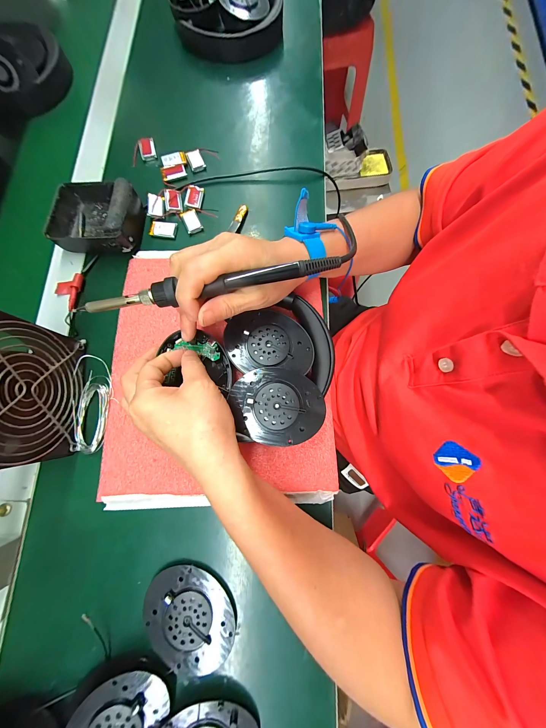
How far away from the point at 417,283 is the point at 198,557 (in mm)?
352

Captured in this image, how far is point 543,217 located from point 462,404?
130 millimetres

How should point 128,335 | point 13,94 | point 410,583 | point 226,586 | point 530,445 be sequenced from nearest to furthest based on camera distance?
point 530,445, point 410,583, point 226,586, point 128,335, point 13,94

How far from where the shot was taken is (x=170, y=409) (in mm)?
171

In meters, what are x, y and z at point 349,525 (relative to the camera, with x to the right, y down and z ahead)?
(0.225, 0.476, 0.707)

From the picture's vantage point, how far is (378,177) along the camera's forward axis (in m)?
0.497

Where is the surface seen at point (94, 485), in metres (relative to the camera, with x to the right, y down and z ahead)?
(-0.182, 0.124, 0.243)

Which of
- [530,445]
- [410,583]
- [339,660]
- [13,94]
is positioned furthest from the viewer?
[13,94]

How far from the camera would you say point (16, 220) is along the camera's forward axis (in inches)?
17.62

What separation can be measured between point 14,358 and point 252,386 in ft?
0.634

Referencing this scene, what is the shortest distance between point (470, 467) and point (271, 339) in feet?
0.593

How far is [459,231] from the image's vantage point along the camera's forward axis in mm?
216

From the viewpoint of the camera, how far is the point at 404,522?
24.3 centimetres

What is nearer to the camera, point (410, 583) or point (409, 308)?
point (410, 583)

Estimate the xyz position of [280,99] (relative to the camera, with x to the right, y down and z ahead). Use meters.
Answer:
(0.010, -0.392, 0.354)

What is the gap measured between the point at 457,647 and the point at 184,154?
529 millimetres

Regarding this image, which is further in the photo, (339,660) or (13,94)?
(13,94)

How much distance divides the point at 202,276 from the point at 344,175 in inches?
19.40

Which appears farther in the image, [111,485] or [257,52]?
[257,52]

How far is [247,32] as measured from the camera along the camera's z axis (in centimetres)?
35.4

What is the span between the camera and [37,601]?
0.700ft

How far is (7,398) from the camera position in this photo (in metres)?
0.186

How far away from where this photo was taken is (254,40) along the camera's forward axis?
36.2cm
